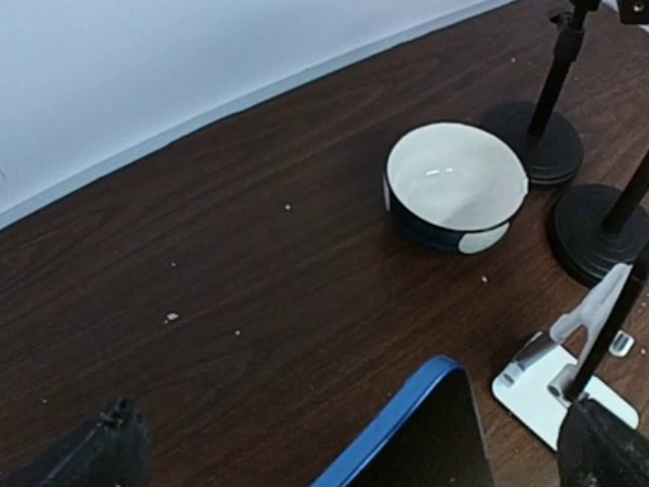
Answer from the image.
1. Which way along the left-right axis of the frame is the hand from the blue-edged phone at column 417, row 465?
left
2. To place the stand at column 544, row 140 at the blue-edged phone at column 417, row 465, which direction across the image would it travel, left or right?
left
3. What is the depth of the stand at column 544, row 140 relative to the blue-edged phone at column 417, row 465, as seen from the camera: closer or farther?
farther
